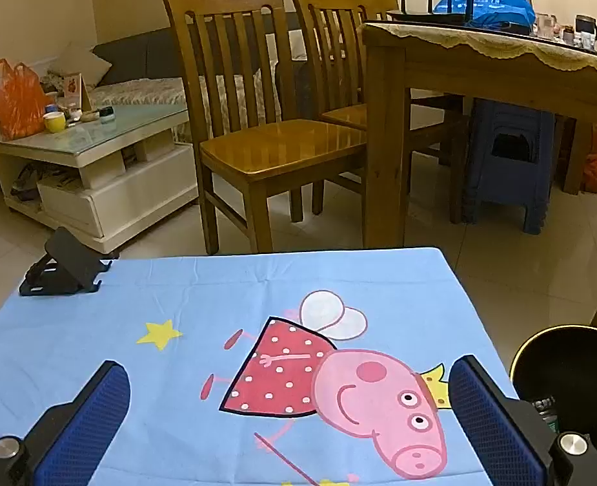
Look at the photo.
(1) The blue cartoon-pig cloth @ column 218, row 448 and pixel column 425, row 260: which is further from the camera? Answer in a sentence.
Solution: Pixel column 425, row 260 is more distant.
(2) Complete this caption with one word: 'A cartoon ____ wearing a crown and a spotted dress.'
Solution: Pig
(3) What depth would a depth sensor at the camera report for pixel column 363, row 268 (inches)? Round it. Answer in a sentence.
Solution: I'd say 20 inches.
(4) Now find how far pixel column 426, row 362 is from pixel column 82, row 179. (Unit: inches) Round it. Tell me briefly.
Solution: Looks like 55 inches.
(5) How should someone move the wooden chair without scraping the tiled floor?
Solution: Lift it by its backrest and seat rather than dragging it.
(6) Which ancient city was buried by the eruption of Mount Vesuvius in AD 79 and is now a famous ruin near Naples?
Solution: Pompeii
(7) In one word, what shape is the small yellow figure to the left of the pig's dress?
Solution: Star
